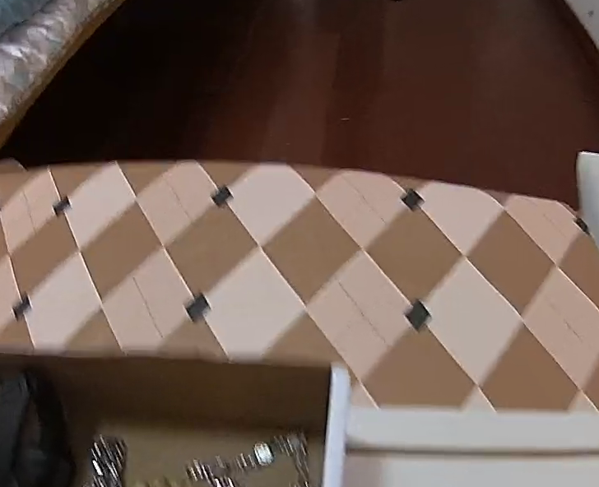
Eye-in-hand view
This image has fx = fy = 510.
Query: Of the two, the spot at pixel 306,42 and the black smartwatch at 26,454, which is closest to the camera?
Result: The black smartwatch at 26,454.
Query: If I'm looking through this camera, how far away is the spot at pixel 30,132? (in cm)
Result: Roughly 119.9 cm.
Query: Give me the range from the camera to the spot at pixel 362,399. (in cm)
Result: Roughly 24.0 cm.
Query: what is distance of the spot at pixel 174,317 to the camera
(in cm)
Result: Roughly 27.6 cm.
Query: Please report the distance between the lens and the spot at pixel 422,143. (in cm)
Result: Roughly 105.8 cm.
Query: In terms of distance from the camera, does the spot at pixel 116,254 exceed the spot at pixel 550,2? Reply YES or NO.
Result: NO.
Query: Measure how far the spot at pixel 306,42 and the black smartwatch at 26,454 are from each other. (in cm)
Result: Roughly 134.1 cm.
